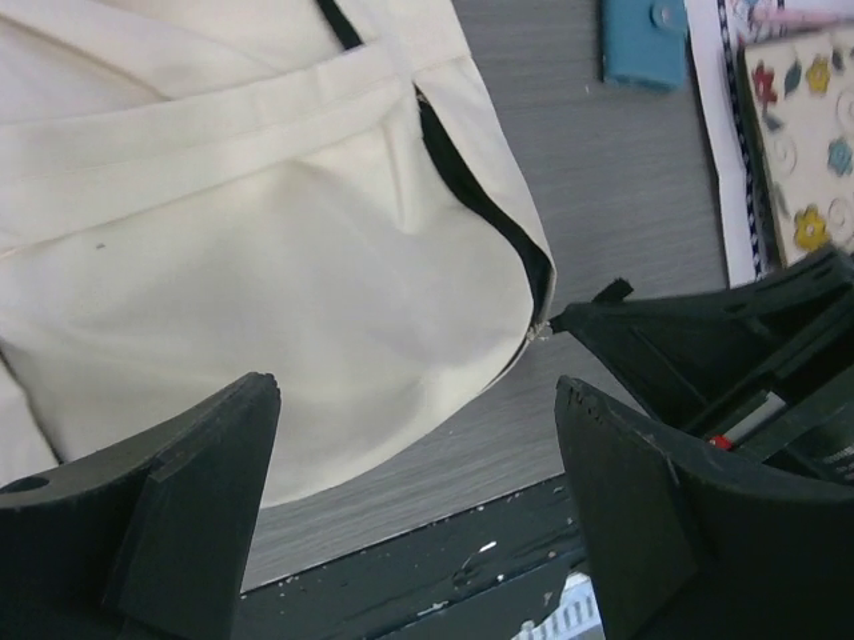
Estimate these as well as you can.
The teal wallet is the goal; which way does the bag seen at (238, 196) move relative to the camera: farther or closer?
Farther.
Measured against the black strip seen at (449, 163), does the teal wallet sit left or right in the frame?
Right.
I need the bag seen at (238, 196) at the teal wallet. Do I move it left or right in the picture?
Right.
